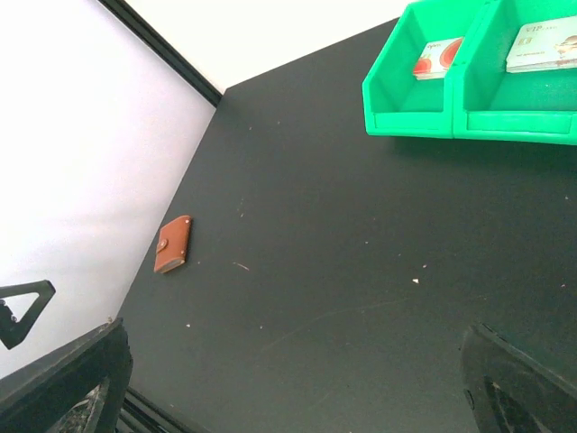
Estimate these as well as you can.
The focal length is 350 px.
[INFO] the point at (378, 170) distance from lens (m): 0.468
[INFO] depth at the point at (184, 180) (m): 0.820
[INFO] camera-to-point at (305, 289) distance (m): 0.449
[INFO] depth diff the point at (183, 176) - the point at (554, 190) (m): 0.592
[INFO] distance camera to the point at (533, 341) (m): 0.280
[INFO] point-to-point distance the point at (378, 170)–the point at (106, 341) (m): 0.430
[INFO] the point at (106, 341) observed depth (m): 0.083
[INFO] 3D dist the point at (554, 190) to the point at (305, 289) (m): 0.282
